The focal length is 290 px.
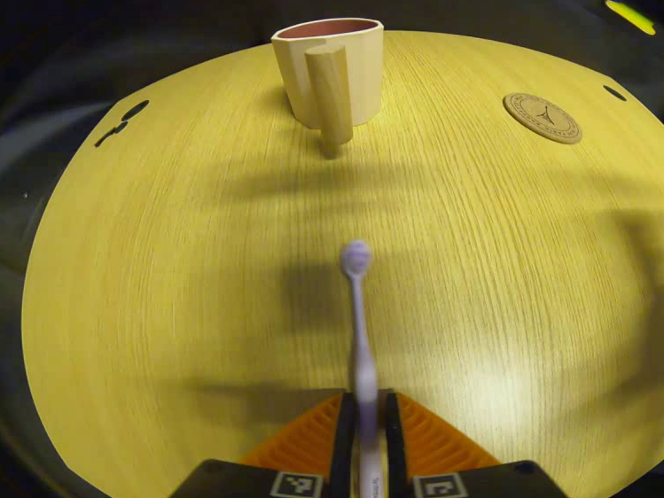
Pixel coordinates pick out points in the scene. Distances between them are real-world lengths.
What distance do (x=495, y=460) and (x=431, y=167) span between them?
19.6cm

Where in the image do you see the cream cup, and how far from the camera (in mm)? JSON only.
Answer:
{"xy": [331, 66], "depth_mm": 124}

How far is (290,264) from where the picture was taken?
16.9 cm

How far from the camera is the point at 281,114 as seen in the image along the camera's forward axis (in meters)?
0.23

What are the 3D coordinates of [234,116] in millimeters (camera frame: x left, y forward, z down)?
(100, 241, -149)

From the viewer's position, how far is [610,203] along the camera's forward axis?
0.16 meters

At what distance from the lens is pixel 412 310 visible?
148mm

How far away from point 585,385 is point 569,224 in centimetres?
13.3

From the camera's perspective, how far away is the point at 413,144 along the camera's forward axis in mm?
196

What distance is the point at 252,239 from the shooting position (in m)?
0.18

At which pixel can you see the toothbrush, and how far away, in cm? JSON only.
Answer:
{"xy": [360, 344], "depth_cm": 13.8}

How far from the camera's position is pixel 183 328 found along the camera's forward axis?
16.2 cm

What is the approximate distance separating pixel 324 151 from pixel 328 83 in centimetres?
7.2

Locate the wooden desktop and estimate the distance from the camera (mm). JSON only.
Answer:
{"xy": [180, 309], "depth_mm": 167}

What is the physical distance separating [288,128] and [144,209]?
0.15 m

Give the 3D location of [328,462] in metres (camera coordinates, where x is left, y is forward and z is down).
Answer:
(0.005, 0.069, 0.079)

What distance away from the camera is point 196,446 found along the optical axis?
12.8cm

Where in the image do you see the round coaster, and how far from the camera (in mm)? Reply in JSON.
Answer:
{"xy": [542, 117], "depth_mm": 198}

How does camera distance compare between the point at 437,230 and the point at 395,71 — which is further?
the point at 395,71

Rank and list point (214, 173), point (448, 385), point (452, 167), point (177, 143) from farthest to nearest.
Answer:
point (177, 143) > point (214, 173) > point (452, 167) > point (448, 385)

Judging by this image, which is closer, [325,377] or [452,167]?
[325,377]
